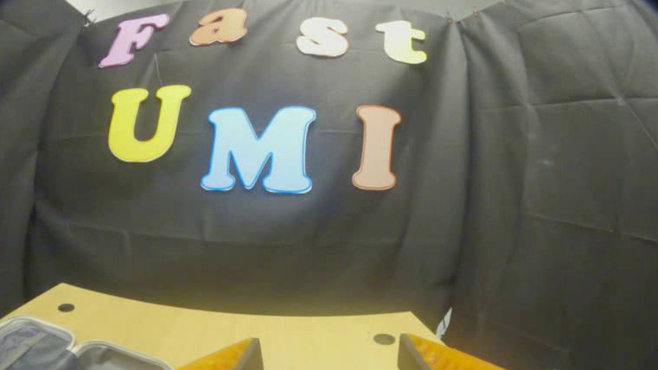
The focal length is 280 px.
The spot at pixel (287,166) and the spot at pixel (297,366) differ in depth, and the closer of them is the spot at pixel (297,366).
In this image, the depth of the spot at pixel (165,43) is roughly eighty-six centimetres.
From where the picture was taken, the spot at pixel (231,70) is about eighty-eight centimetres away.
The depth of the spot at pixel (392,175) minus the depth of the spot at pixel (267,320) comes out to twenty-seven centimetres.
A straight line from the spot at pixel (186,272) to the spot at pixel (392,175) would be seventy-seven centimetres long.
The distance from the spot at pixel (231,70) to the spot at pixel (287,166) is forty-seven centimetres.
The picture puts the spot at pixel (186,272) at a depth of seventy-seven centimetres.
